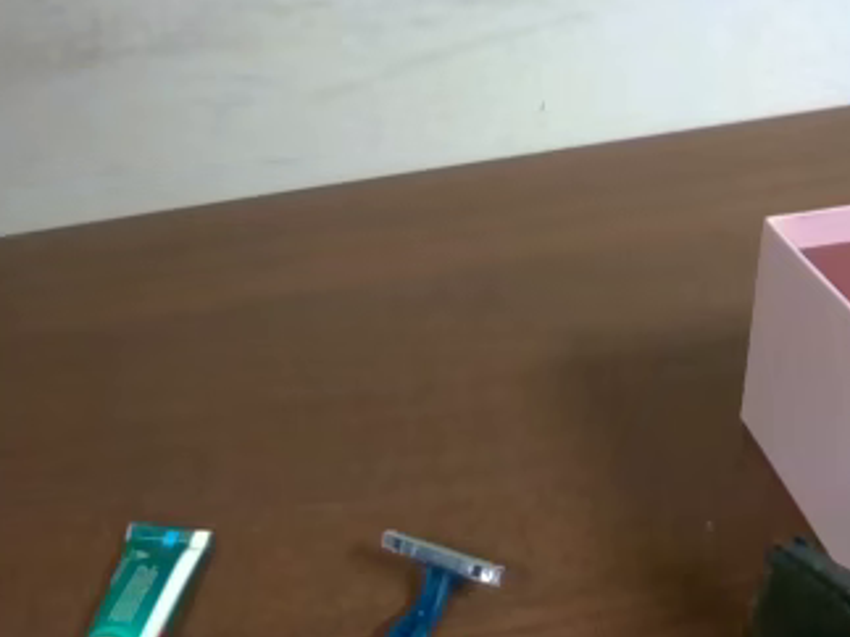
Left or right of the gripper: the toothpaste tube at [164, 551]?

Left.

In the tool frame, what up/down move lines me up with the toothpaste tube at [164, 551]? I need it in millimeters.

Down: 161 millimeters.

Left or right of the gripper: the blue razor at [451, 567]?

Right.

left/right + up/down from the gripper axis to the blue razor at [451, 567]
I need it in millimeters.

Right: 38 millimeters, then down: 143 millimeters.

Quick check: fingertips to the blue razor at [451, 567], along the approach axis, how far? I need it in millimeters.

153 millimeters.

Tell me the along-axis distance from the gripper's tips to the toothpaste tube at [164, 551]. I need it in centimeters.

17.8 centimeters.

